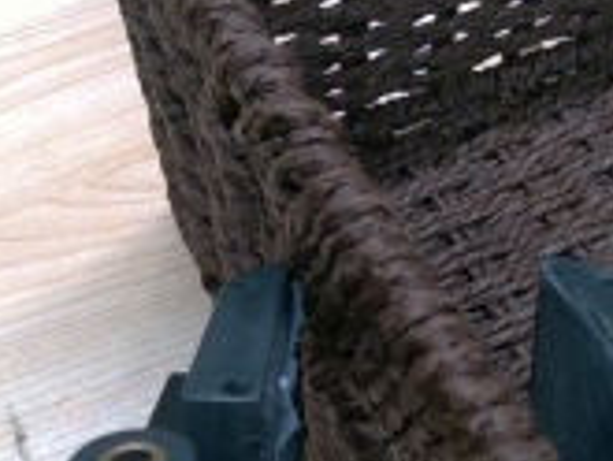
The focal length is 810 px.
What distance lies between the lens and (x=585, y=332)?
8.4 cm

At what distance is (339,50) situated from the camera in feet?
0.616

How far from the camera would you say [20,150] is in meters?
0.238

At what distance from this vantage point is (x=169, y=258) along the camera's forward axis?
0.218m

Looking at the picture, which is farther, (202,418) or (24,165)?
(24,165)

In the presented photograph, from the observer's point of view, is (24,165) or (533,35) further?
(24,165)

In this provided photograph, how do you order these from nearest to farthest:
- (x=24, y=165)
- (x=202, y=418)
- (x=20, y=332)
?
(x=202, y=418), (x=20, y=332), (x=24, y=165)

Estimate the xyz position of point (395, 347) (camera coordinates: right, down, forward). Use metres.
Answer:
(0.008, 0.011, 0.073)

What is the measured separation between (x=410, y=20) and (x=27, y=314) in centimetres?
12.2

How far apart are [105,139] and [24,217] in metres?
0.033

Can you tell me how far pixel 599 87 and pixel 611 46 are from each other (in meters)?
0.012

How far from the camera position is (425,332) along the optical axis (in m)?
0.070

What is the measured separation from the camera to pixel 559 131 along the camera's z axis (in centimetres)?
22.0

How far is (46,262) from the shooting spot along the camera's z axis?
0.218 metres

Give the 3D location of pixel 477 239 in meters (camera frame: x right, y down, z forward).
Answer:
(0.043, 0.003, 0.200)

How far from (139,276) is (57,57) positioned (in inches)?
3.34

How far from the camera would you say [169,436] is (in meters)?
0.068

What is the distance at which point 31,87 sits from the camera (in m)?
0.251

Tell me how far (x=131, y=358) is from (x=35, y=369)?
2.4cm

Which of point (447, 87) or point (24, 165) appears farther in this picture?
point (24, 165)

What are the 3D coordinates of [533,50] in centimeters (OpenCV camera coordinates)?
(6.2, -4.9, 22.0)

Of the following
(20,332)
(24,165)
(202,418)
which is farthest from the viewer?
(24,165)
